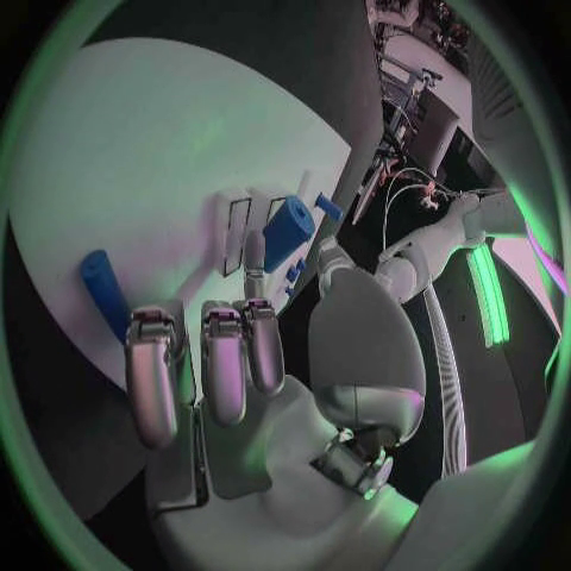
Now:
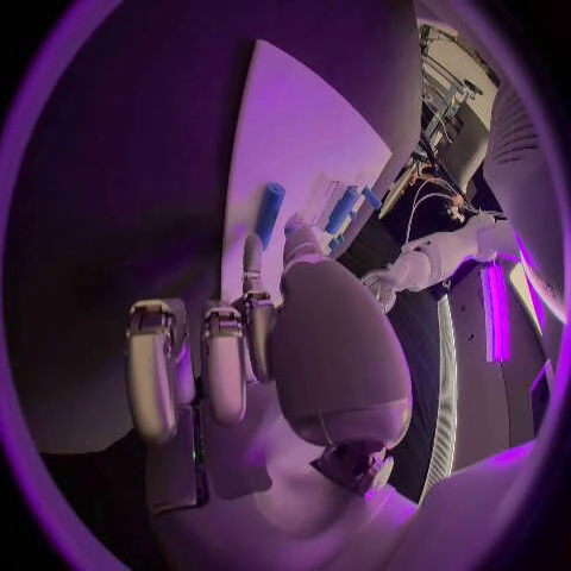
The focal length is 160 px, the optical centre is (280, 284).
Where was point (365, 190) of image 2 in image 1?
[320, 201]
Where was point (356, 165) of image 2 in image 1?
[292, 169]
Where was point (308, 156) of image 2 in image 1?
[165, 179]
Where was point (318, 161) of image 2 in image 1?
[195, 179]
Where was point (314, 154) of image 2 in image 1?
[179, 170]
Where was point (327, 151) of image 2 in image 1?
[212, 157]
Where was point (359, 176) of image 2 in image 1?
[305, 184]
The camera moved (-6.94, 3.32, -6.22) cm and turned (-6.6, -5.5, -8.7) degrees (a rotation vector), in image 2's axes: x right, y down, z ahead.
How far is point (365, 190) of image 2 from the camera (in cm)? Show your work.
Same point in image 1: (320, 201)
Lens distortion: too large to triangulate
Estimated depth ≈ 26.2 cm
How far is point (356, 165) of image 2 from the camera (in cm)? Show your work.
Same point in image 1: (292, 169)
Lens distortion: too large to triangulate
Estimated depth ≈ 19.3 cm
